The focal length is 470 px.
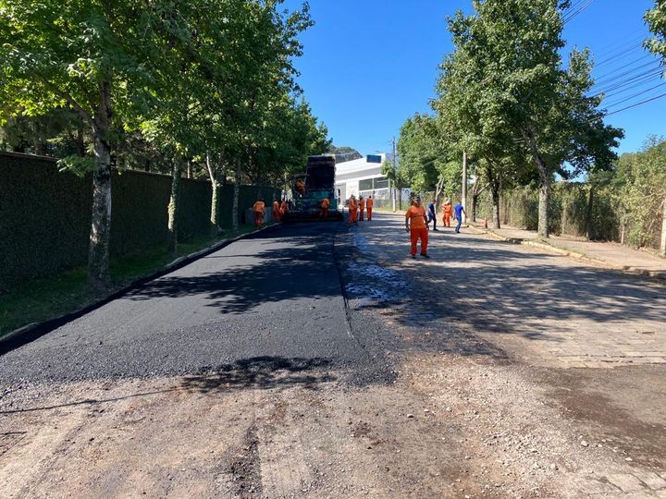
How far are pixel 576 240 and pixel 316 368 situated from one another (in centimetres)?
1694

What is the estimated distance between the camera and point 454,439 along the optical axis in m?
3.42

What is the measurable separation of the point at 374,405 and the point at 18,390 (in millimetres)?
3221

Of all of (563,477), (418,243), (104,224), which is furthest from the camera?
(418,243)

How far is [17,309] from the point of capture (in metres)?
7.00

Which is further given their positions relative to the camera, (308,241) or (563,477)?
(308,241)

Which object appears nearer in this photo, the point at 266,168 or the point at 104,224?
the point at 104,224

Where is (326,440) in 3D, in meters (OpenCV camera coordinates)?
(-0.04, 1.37, 3.40)

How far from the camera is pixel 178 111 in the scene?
8867 mm

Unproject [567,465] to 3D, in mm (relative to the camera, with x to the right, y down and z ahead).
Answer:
(1508, 1389, 3051)

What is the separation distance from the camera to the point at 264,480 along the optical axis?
2918mm

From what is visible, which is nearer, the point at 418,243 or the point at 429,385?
the point at 429,385

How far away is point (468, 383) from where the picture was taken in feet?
14.5

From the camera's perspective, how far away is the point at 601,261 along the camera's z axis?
12.5 m

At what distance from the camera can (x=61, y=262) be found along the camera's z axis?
9492mm

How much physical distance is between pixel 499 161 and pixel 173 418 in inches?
860

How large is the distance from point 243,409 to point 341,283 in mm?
5373

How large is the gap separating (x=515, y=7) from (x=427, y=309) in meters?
13.6

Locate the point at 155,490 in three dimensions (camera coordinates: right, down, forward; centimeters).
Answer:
(-106, 144, 283)

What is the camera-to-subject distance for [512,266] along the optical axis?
1163 centimetres

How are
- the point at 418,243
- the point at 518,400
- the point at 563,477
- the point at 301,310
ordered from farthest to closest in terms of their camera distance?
the point at 418,243, the point at 301,310, the point at 518,400, the point at 563,477

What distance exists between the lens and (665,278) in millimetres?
10047

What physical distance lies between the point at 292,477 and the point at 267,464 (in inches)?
9.1
